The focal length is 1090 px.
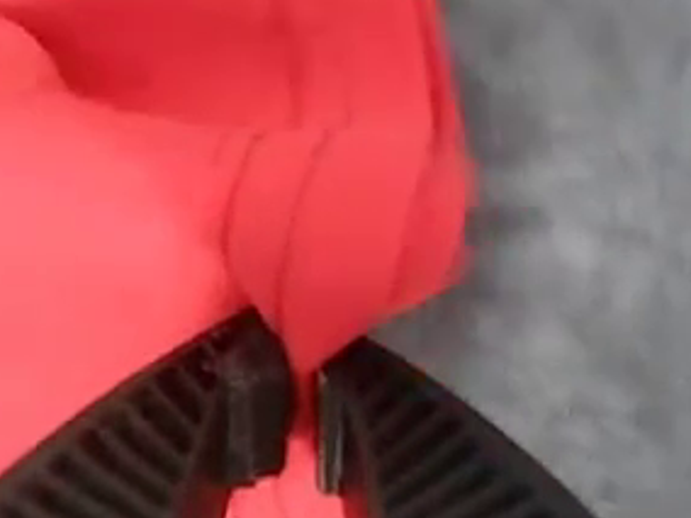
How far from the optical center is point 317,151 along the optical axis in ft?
0.48

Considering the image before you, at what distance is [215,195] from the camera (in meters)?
0.14

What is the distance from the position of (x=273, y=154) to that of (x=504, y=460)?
0.06 m

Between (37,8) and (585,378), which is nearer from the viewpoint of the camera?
(37,8)

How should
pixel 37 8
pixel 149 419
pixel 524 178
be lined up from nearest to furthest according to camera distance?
pixel 149 419 < pixel 37 8 < pixel 524 178

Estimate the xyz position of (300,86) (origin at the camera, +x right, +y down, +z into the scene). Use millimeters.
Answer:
(-6, -23, 145)

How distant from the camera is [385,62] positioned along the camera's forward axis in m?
0.14

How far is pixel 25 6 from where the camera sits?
0.461 ft

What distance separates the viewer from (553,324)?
17.2cm

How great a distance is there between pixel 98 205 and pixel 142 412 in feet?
0.13

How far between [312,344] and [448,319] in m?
0.04

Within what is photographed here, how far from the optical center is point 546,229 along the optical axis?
165 millimetres

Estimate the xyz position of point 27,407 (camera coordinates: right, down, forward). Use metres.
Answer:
(-0.045, 0.021, 0.158)

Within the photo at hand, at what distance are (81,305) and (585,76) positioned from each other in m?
0.08

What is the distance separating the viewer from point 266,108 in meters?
0.15

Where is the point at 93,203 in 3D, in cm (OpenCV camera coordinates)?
(-3.3, -0.7, 14.6)

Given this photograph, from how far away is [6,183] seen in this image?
0.477 ft

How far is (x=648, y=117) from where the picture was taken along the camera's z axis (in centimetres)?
15.8

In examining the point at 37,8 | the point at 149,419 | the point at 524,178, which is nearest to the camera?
the point at 149,419

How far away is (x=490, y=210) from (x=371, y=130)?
2.8 cm

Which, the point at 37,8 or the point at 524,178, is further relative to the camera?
the point at 524,178
